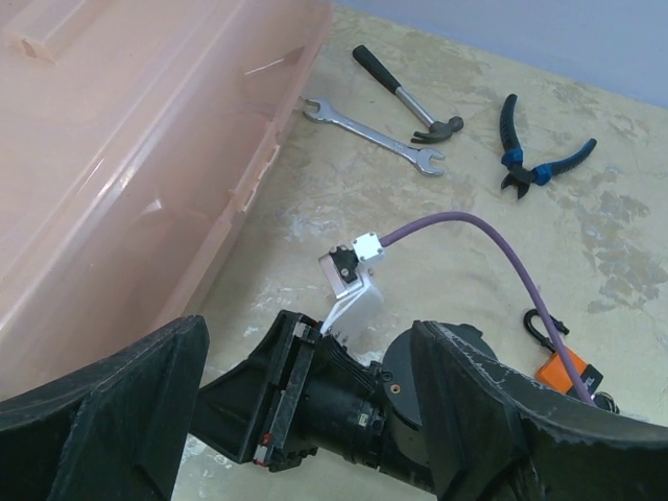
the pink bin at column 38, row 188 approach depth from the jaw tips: 2.8 in.
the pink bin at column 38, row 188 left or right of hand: Left.
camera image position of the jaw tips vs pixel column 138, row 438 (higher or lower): Higher.
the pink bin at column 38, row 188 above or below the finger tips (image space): Above.
